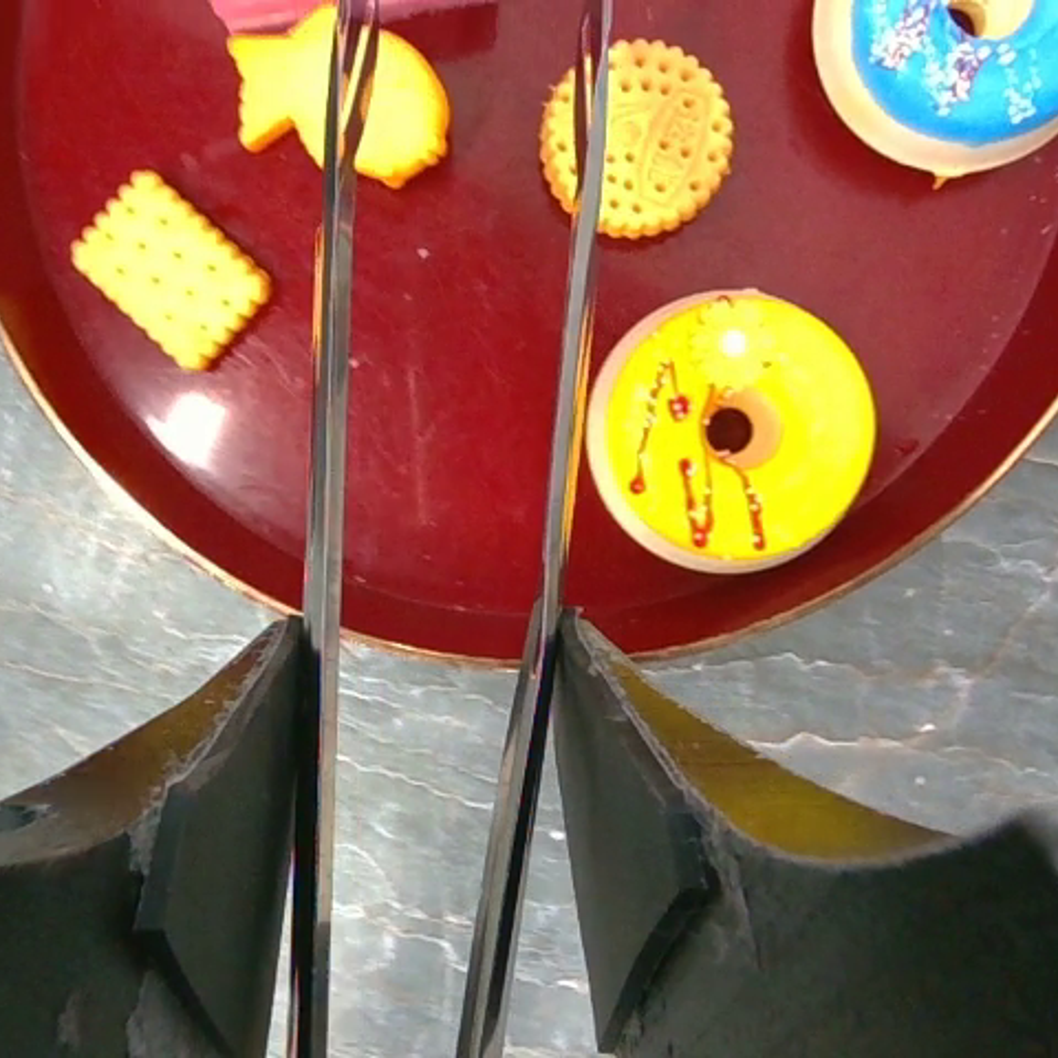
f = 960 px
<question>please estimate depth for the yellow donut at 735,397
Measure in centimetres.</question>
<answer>approx. 23.3 cm</answer>
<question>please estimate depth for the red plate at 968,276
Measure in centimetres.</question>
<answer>approx. 24.6 cm</answer>
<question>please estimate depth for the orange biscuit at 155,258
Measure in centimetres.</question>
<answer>approx. 24.8 cm</answer>
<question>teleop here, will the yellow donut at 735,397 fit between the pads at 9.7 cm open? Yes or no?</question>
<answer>yes</answer>
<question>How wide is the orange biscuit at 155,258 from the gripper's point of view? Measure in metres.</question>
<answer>approx. 0.032 m</answer>
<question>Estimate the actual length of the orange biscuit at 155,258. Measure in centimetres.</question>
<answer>approx. 4.8 cm</answer>
